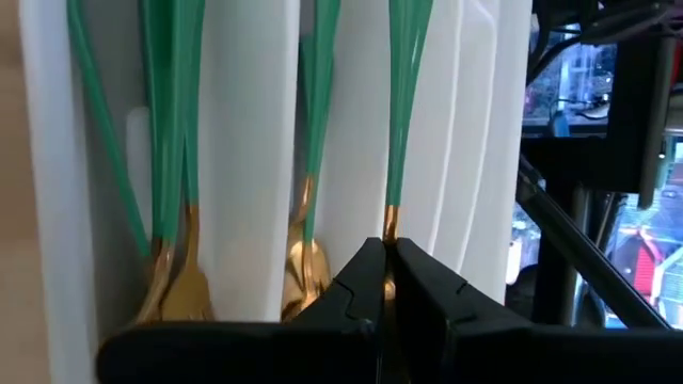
Taking 220 mm as the threshold, is the spot at pixel <631, 72> beyond it from the camera?
Answer: Yes
How do the spot at pixel <68, 314> and the spot at pixel <503, 31> compare, which is closer to the camera?
Answer: The nearer one is the spot at pixel <68, 314>.
Distance of the spot at pixel <144, 238> from camera < 160 mm?
Answer: Yes
At what distance from the camera does the spot at pixel <136, 153> appear?
Answer: Roughly 110 mm.
Depth to the spot at pixel <305, 41>, please.
Answer: It's about 130 mm away.
i need the depth for the spot at pixel <294, 86>
Answer: Around 112 mm.
